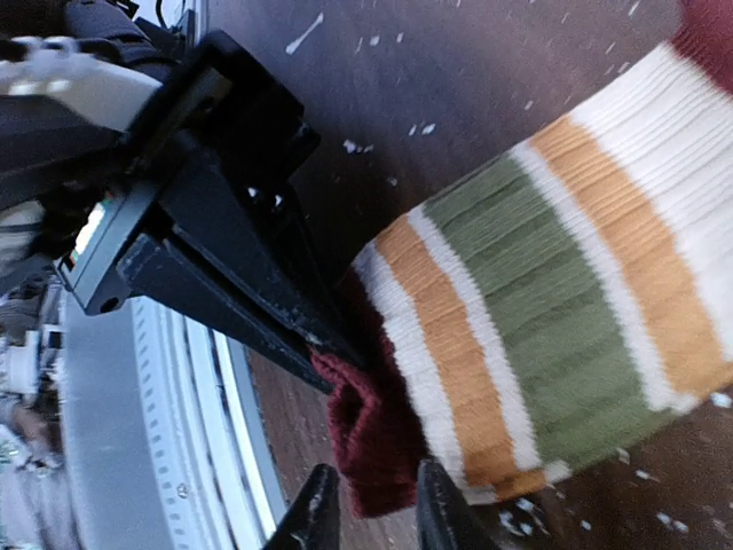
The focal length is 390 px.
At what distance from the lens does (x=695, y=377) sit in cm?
7.5

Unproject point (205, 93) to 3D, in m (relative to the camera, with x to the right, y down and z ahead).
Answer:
(-0.050, -0.054, 0.101)

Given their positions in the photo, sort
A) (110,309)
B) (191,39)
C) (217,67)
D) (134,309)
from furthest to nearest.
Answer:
(191,39), (134,309), (110,309), (217,67)

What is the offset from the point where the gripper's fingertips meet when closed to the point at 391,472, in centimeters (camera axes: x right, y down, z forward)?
(0.4, 0.5, 1.4)

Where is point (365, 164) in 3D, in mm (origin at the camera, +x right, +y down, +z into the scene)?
(-2, -44, 156)

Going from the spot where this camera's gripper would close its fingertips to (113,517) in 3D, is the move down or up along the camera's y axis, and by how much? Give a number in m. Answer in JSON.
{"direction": "down", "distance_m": 0.200}

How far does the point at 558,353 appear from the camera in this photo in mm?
99

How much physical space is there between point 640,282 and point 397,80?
0.406 ft

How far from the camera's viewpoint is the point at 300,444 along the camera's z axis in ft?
0.50

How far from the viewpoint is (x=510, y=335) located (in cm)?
10.7

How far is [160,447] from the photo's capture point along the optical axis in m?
0.22

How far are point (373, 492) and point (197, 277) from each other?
3.24 inches

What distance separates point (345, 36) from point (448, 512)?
21.2 centimetres

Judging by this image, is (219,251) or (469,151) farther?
(469,151)

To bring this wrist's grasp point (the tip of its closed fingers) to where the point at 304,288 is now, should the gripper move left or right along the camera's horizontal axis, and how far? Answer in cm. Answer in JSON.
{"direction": "left", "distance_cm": 2.3}

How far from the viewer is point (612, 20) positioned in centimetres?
9.9

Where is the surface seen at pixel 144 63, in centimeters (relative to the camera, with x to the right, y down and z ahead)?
(-8.7, -8.0, 11.6)

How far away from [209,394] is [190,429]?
0.03 metres

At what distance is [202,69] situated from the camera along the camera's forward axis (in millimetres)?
96

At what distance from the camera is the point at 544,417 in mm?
98

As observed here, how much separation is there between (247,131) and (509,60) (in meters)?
0.10

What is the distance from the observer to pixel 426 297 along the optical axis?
0.12 meters

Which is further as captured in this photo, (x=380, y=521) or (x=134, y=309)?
(x=134, y=309)

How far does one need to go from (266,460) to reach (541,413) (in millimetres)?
128

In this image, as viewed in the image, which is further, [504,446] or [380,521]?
[380,521]

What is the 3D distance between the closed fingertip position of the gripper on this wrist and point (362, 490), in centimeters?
1.4

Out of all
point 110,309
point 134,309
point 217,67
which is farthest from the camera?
point 134,309
